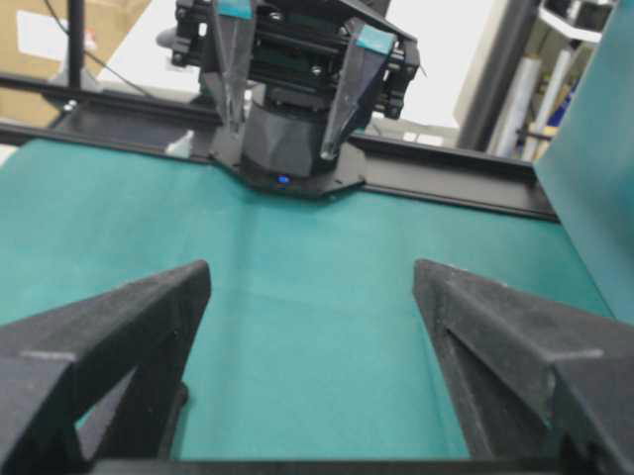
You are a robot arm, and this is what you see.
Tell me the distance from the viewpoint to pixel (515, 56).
About 305 centimetres

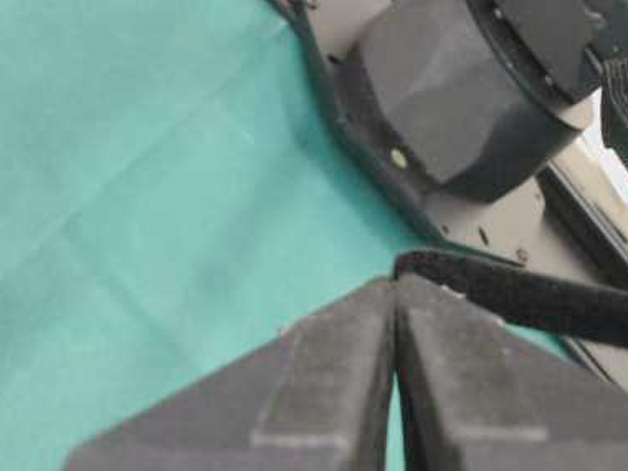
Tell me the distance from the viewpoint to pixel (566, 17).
About 58 centimetres

